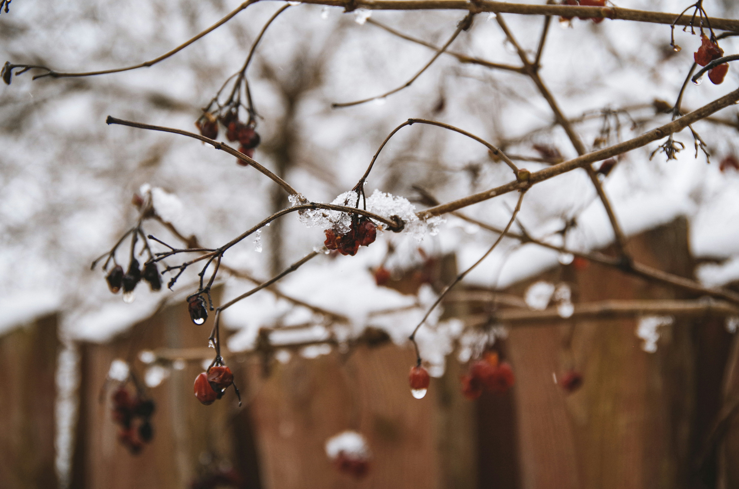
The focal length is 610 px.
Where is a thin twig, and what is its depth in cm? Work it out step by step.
Location: (409, 82)
Edges: (334, 107), (473, 14)
Span in pixels = sqrt((473 - 334)^2 + (107 - 14)^2) = 167 px
Real span ≈ 7.1 cm
Depth = focal length * real span / span in pixels = 610 * 7.1 / 167 = 25.9 cm
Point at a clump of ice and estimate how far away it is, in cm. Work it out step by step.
Location: (374, 206)
Edges: (291, 203), (443, 219)
Span in pixels = sqrt((443 - 291)^2 + (219 - 203)^2) = 153 px
Real span ≈ 5.5 cm
Depth = focal length * real span / span in pixels = 610 * 5.5 / 153 = 21.9 cm
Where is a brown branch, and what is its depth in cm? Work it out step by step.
Location: (211, 143)
Edges: (109, 115), (298, 193)
Span in pixels = sqrt((298 - 109)^2 + (193 - 115)^2) = 204 px
Real span ≈ 6.8 cm
Depth = focal length * real span / span in pixels = 610 * 6.8 / 204 = 20.3 cm
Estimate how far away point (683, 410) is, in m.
0.39
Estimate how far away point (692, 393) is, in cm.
39.5
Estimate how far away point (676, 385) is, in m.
0.40
